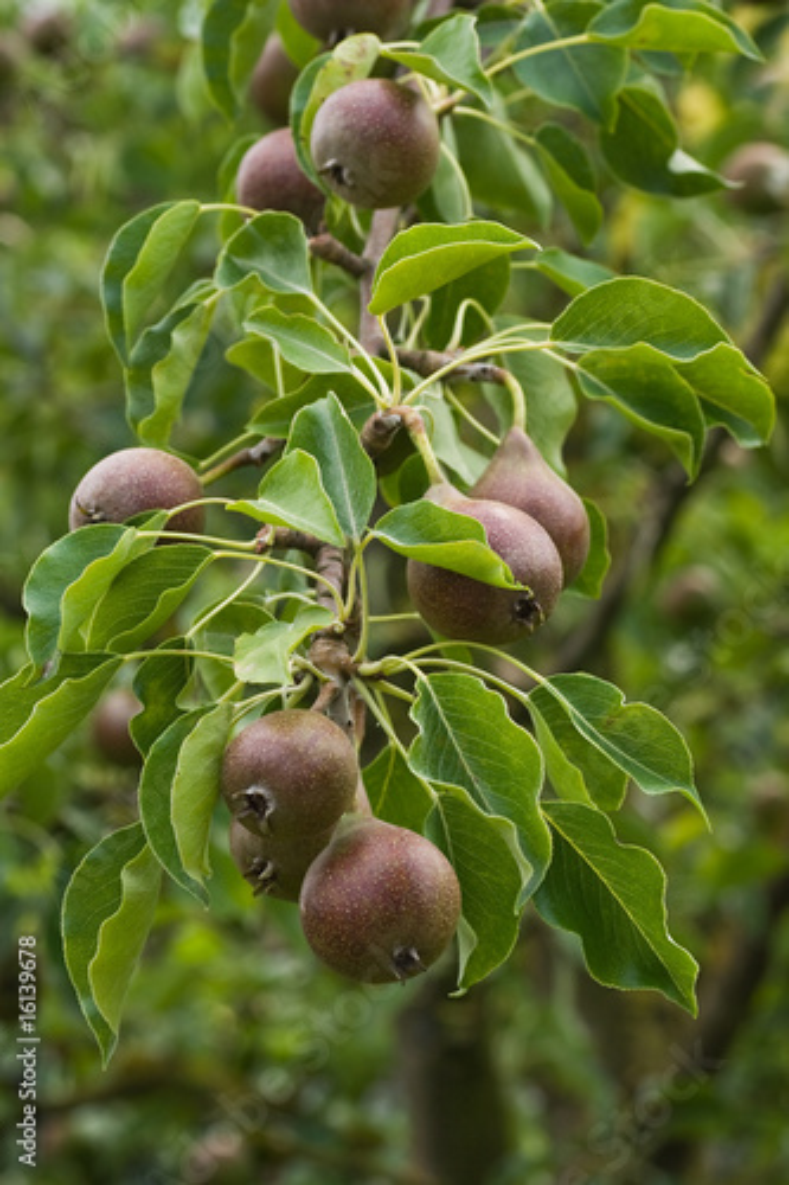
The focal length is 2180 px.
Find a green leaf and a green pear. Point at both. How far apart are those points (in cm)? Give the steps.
Green leaf: at (110, 927), depth ≈ 57.6 cm
Green pear: at (479, 598), depth ≈ 56.8 cm
Difference across the image ≈ 13.0 cm
Depth difference = 57.6 - 56.8 = 0.8 cm
Straight-line distance = √(difference across the image² + depth difference²) = √(13.0² + 0.8²) = 13.0 cm
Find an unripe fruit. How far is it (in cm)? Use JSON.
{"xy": [380, 901], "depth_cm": 54.7}
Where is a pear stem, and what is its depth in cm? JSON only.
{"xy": [420, 444], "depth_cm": 59.7}
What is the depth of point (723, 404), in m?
0.642
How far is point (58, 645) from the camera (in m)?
0.577
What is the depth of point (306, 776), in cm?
54.4
